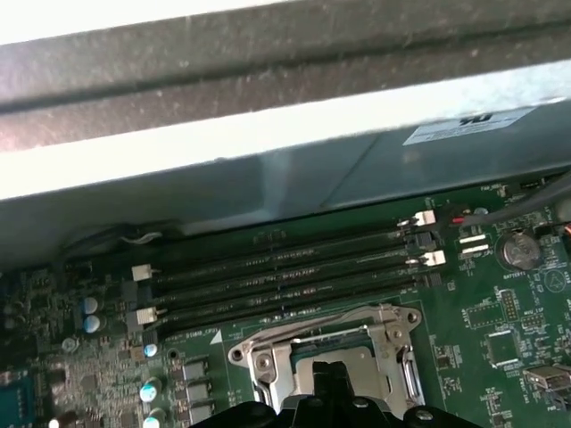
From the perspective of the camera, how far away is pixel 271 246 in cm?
18.9

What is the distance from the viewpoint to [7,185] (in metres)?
0.041

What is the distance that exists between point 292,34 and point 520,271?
204mm

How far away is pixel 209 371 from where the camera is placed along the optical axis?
180 mm

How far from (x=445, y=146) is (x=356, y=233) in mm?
89

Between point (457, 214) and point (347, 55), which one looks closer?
point (347, 55)

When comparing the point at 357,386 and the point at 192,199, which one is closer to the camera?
the point at 192,199

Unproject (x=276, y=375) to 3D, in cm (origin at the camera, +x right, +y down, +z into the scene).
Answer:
(-0.5, 7.9, 17.5)

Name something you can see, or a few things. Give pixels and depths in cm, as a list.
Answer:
- green motherboard (486, 303): 19.2 cm
- pale sticker (466, 126): 9.1 cm

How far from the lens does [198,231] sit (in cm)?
18.9

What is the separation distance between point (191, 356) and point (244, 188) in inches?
3.95

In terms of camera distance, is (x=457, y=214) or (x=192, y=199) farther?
(x=457, y=214)

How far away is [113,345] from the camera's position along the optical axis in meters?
0.180

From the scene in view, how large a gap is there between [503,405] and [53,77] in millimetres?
233

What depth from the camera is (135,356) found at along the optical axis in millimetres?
178

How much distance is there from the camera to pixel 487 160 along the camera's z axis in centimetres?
14.5

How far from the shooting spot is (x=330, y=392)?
118 millimetres

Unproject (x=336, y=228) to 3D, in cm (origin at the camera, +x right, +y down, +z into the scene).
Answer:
(2.8, 0.6, 19.3)
